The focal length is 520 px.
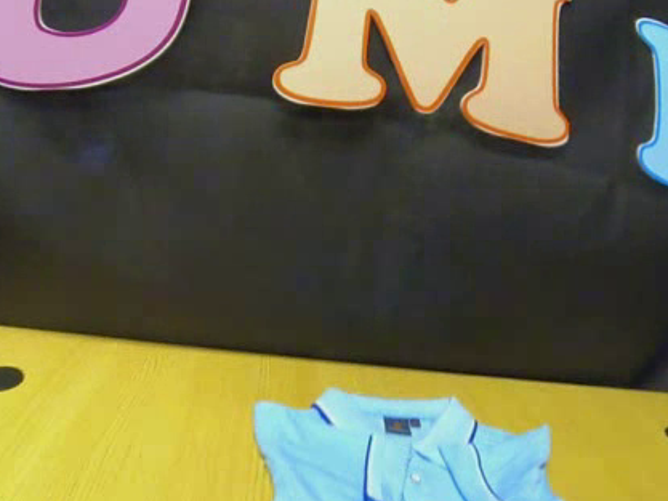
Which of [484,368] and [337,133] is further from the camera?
[484,368]

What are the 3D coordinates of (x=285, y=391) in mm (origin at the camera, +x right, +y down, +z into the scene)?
(-47, 160, 493)

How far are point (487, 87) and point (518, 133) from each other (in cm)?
6.5

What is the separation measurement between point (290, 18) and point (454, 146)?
222mm

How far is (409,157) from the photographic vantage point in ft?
1.71

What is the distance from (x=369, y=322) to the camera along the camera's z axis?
57.1 cm

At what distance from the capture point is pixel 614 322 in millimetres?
610

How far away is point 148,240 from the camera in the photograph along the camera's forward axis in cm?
51.1

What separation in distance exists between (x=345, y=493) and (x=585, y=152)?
49.0 cm

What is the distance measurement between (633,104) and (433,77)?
0.27 meters

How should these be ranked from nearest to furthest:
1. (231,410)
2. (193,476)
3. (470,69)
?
(193,476)
(231,410)
(470,69)

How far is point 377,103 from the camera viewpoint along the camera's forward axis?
50.1cm

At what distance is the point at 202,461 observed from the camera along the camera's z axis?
35.3 centimetres

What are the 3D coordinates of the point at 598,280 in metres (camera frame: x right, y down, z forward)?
(0.334, 0.025, 0.587)

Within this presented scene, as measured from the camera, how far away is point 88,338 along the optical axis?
21.11 inches

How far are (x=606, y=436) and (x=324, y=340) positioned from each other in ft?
1.15

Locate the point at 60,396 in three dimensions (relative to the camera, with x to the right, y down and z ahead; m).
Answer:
(-0.255, 0.145, 0.408)

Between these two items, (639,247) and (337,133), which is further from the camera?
(639,247)

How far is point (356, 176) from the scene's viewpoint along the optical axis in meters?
0.52

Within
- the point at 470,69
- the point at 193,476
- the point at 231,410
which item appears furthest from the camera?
the point at 470,69

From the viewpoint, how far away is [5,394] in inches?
15.35

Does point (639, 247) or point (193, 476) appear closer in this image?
point (193, 476)

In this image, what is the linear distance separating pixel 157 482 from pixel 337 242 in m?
0.32
